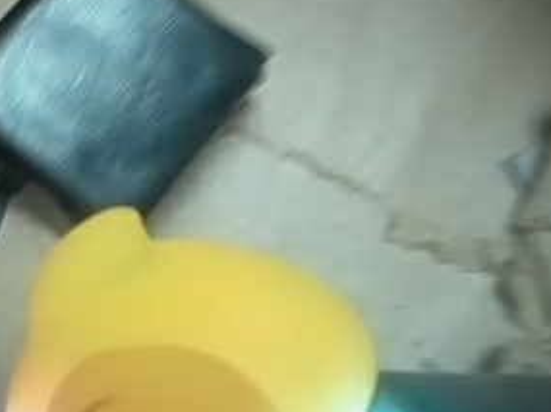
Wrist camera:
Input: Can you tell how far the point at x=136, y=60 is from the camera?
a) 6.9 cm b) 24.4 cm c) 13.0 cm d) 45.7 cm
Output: c) 13.0 cm
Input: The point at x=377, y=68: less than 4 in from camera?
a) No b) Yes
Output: a) No
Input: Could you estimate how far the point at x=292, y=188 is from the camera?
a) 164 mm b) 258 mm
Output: a) 164 mm
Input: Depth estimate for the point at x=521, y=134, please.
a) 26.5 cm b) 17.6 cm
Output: b) 17.6 cm
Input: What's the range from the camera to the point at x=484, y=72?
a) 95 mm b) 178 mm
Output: b) 178 mm
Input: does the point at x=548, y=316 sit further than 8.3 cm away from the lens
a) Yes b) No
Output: a) Yes
